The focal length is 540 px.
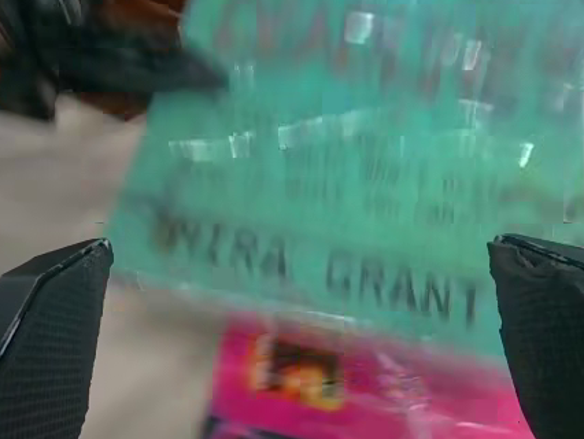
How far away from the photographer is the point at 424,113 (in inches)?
8.06

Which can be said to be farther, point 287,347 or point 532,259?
point 287,347

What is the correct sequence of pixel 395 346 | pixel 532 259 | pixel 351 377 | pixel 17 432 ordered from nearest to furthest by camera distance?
pixel 17 432, pixel 532 259, pixel 395 346, pixel 351 377

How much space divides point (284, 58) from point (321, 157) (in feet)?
0.152

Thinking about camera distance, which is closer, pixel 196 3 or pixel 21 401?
pixel 21 401

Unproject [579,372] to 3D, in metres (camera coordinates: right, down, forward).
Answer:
(0.039, 0.021, 0.077)

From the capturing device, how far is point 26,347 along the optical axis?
65 millimetres

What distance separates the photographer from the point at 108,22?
210 millimetres

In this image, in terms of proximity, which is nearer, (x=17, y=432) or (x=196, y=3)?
(x=17, y=432)

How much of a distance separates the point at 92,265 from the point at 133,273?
8.4 centimetres

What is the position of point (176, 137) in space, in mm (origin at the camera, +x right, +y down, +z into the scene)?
(-43, -30, 196)

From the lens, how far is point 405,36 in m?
0.215

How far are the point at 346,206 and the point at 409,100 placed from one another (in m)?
0.050

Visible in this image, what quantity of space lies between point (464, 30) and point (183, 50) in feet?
0.369

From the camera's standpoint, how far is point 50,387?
0.235 ft

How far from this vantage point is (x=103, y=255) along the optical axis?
9.6 cm

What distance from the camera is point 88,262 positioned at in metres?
0.089

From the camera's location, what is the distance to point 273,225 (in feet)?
0.607

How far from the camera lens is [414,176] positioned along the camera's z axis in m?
0.196

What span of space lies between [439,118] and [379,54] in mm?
35

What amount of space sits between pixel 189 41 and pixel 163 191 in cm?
7.0

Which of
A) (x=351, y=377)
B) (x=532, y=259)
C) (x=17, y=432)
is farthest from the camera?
(x=351, y=377)

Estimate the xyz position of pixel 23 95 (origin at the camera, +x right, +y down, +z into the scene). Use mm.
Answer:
(-107, -50, 204)
